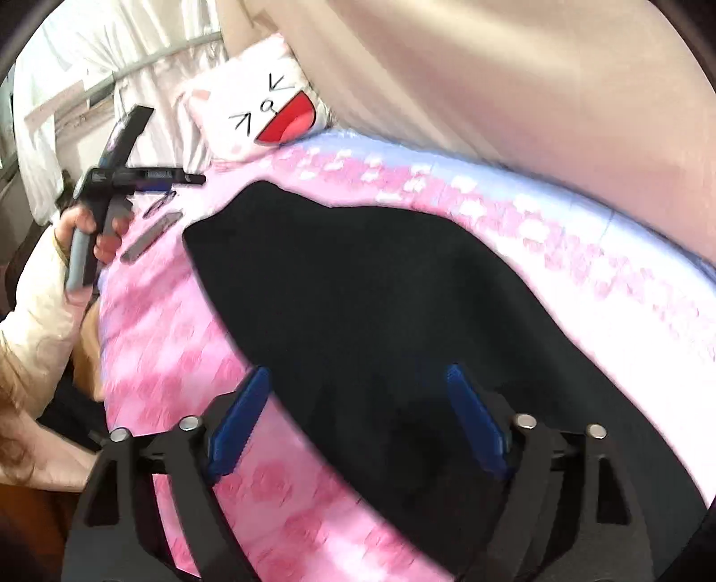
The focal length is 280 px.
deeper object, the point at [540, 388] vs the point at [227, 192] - The point at [227, 192]
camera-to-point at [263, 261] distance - 13.2 in
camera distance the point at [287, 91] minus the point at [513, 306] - 14.3 in
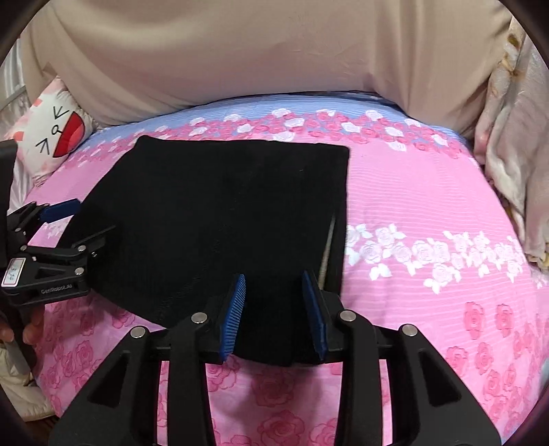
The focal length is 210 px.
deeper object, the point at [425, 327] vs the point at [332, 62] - The point at [332, 62]
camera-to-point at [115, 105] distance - 17.6 in
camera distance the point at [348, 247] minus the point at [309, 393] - 3.0 in
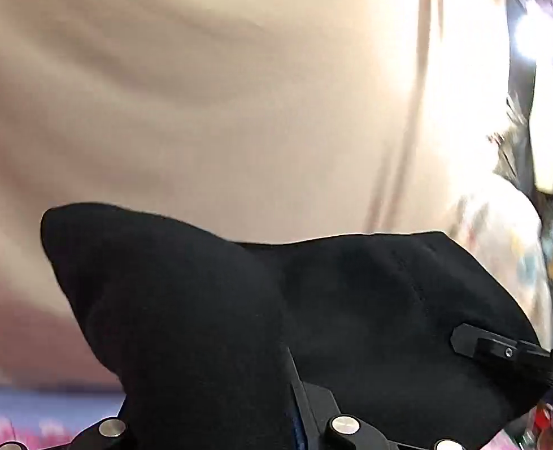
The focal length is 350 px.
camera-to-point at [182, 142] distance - 16.2 in
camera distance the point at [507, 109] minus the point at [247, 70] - 14.4 in
